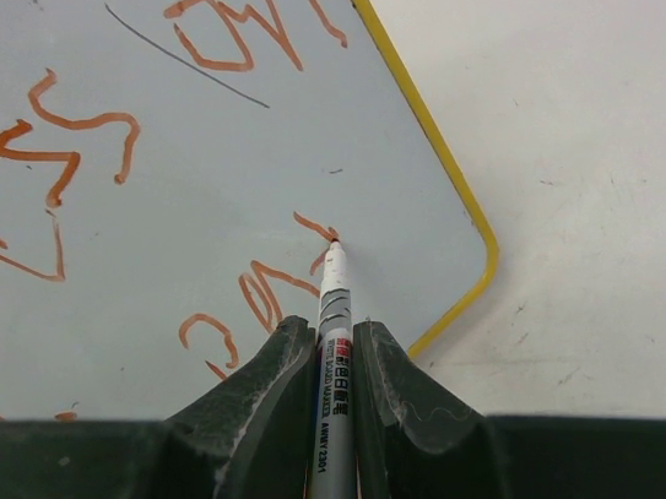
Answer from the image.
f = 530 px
Tell me the distance from the viewpoint to the spot at 185,270. Roughly is fine. 18 cm
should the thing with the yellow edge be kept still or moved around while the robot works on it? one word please still
Need to know the nearer one: the silver marker at 334,291 or the spot at 593,68. the silver marker at 334,291
Is the spot at 391,367 further away from the camera than the board at 198,193? True or false? false
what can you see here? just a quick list marker, whiteboard with orange scribbles, black gripper fingers, pale surface
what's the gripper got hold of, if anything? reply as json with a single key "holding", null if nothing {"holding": "marker"}
